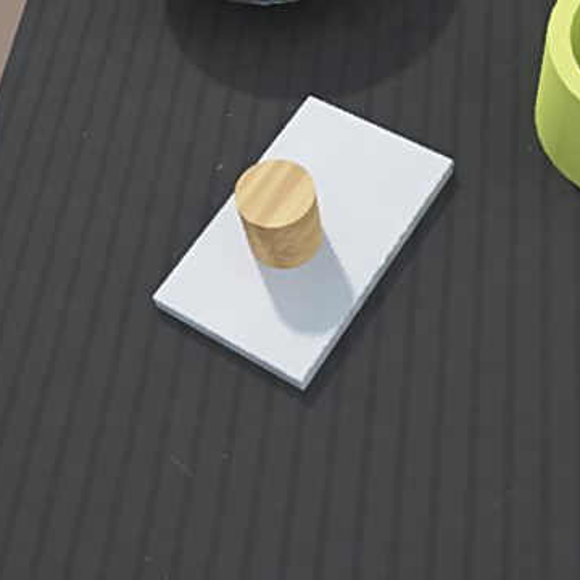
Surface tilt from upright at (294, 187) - 90°
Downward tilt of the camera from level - 61°
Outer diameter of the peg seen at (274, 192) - 3.0 centimeters
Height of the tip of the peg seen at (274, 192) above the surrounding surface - 3.2 centimeters
